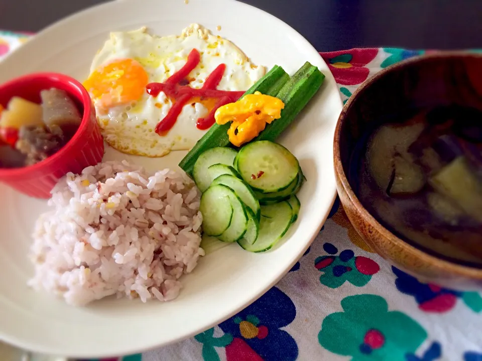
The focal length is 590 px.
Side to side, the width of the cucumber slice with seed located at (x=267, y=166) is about 37mm.
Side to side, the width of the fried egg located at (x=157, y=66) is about 109mm.
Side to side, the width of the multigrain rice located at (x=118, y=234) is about 98mm.
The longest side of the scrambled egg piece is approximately 42mm.
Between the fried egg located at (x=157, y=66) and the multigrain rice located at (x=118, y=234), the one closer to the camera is the multigrain rice.
